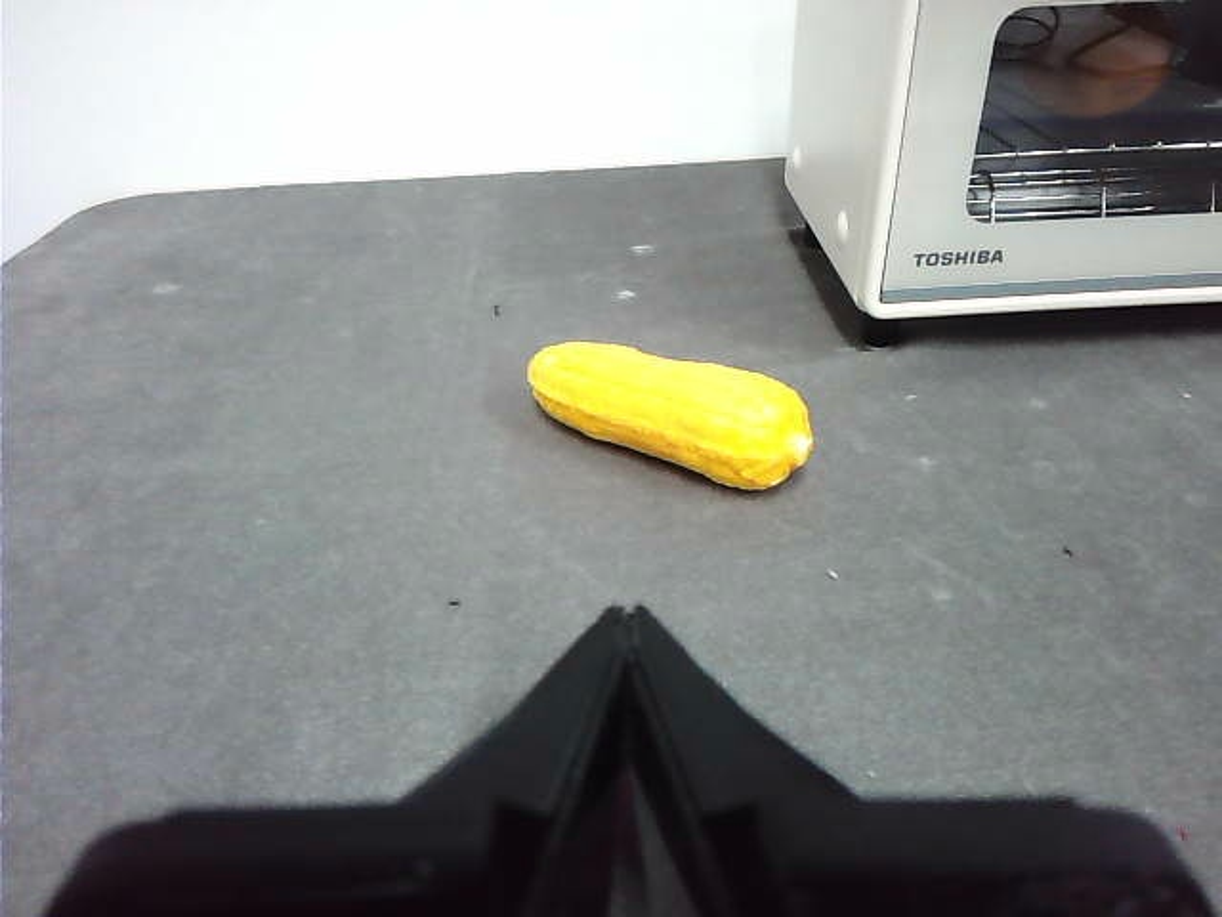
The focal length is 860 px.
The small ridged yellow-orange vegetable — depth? Looks like 327 mm.
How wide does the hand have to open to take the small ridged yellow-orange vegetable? Around 40 mm, I'd say.
